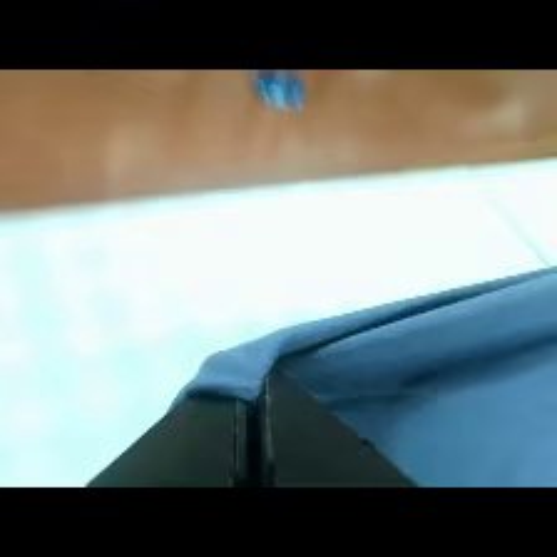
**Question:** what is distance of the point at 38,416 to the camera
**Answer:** 49.1 cm

